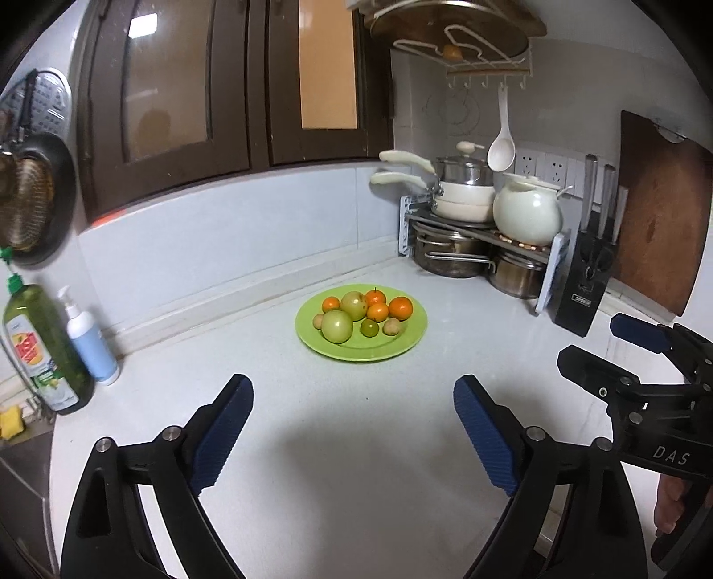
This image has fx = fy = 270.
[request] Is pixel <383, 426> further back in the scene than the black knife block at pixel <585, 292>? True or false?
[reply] False
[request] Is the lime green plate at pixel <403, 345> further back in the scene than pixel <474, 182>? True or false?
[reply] False
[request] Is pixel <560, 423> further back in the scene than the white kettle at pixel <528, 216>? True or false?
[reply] False
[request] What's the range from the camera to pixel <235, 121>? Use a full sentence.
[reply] Looking through the camera, pixel <235, 121> is about 42.3 cm away.
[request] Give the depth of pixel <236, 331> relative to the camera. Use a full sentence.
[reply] The camera is separated from pixel <236, 331> by 46.3 cm.
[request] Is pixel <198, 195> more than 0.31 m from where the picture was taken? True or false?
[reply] True
